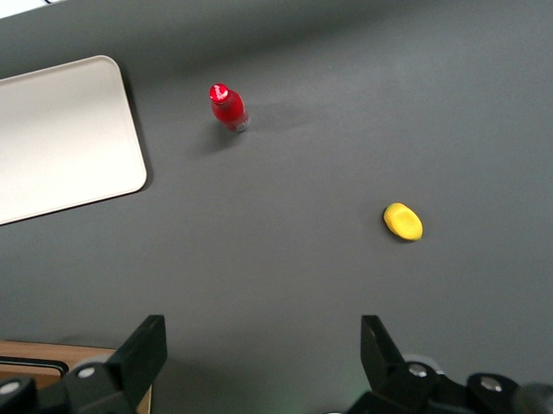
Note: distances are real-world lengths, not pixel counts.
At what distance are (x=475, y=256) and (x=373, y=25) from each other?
0.51 metres

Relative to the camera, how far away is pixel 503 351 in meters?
0.70

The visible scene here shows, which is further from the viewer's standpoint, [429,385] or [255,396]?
[255,396]

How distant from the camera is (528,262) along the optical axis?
0.69 meters

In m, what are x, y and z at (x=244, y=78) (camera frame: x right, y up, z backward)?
(-0.070, 0.255, -0.657)

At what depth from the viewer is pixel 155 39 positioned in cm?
64.9

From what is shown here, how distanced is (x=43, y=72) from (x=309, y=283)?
675mm

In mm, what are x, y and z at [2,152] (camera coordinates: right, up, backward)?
(-553, 110, -655)

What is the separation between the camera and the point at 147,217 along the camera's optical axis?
0.67 m

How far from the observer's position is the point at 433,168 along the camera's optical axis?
2.209 ft

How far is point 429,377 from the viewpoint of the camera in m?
0.09

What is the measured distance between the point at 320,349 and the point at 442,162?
45.9 cm

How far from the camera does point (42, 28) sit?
0.65 meters

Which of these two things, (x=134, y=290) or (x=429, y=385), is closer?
(x=429, y=385)

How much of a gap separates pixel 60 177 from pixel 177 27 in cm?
37.9

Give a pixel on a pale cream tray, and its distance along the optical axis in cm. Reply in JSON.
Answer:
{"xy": [60, 138], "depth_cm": 65.5}

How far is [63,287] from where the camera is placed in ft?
2.21

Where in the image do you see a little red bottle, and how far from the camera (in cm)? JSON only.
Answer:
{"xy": [229, 107], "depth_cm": 50.8}
